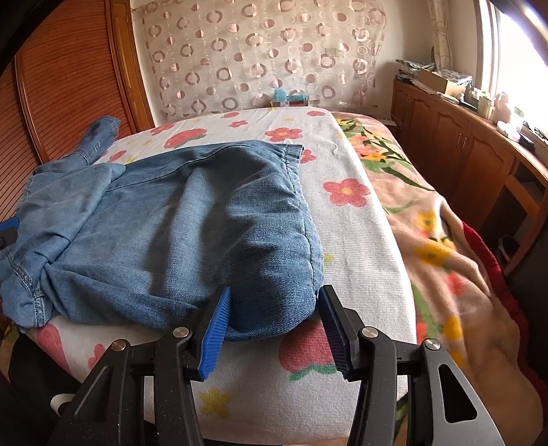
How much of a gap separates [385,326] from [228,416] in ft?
0.357

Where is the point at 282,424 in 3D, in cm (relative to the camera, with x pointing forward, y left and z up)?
(8.6, -0.5, -10.8)

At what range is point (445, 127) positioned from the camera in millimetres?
937

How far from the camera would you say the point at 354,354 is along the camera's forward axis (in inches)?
2.60

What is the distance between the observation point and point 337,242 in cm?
17.3

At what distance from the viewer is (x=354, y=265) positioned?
0.510ft

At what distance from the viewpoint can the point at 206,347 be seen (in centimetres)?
7.1

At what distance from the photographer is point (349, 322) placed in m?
0.081

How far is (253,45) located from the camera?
1.499m

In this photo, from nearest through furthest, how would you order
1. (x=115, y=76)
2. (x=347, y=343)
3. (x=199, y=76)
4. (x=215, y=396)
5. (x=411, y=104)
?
(x=347, y=343)
(x=215, y=396)
(x=115, y=76)
(x=411, y=104)
(x=199, y=76)

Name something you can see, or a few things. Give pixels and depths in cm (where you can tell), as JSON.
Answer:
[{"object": "flowered blanket", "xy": [451, 241]}, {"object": "bed", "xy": [355, 234], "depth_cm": 17.8}]

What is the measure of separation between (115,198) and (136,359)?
27.1cm

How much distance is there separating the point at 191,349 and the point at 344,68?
2.082 meters

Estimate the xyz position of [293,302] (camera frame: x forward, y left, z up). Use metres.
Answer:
(0.108, -0.010, -0.040)

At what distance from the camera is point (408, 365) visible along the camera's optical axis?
2.35 inches

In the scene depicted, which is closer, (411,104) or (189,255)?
(189,255)

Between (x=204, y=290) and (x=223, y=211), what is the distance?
77 millimetres

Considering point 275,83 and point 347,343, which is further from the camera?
point 275,83
